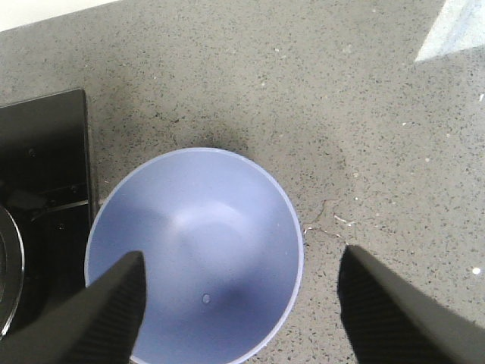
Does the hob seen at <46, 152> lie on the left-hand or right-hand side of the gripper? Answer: Easy: left.
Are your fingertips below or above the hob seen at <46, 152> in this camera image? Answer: The fingertips appear below the hob seen at <46, 152> in the camera image.
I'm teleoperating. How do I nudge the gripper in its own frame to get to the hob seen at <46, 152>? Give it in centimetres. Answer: Measured from the fingertips in the gripper's own frame, the hob seen at <46, 152> lies 19.2 cm left, 3.8 cm down and 25.6 cm forward.
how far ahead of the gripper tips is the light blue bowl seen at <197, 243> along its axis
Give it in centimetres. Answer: 17.7 cm forward.
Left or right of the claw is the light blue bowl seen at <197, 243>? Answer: Confirmed: left.
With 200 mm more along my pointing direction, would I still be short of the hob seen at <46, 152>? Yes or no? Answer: yes
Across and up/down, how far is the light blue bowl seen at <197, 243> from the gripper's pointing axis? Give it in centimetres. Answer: Move the gripper 3.9 cm left and 9.5 cm down.
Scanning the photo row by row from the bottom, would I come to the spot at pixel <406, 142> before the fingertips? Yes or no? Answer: No.
